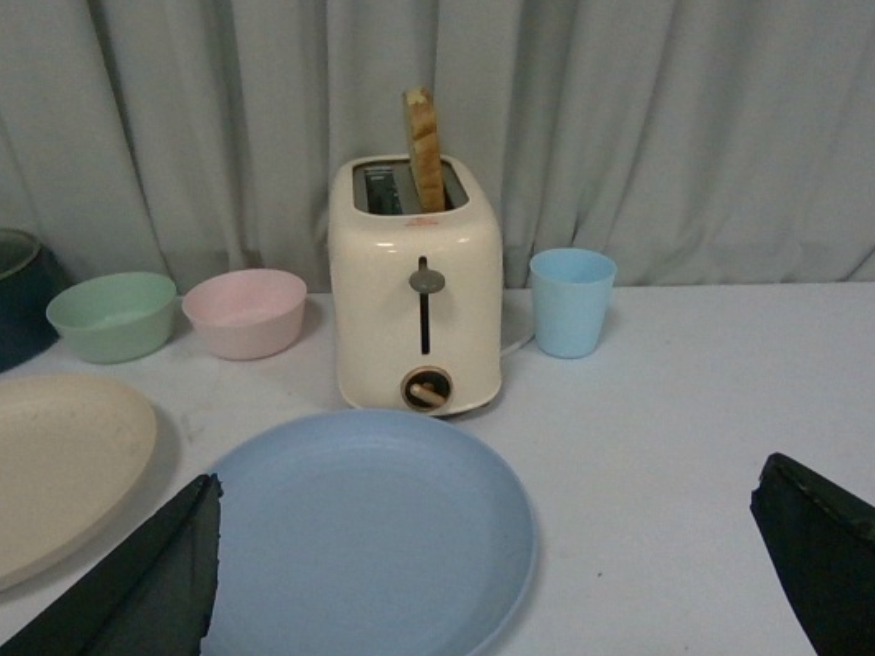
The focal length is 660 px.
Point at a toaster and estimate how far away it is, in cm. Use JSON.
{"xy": [416, 277], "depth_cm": 44.5}
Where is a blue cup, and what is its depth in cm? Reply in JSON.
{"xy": [574, 305], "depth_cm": 57.3}
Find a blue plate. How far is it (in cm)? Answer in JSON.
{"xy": [379, 544], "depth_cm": 41.6}
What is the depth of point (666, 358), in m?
0.60
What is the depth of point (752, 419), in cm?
52.8
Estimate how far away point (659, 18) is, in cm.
55.1
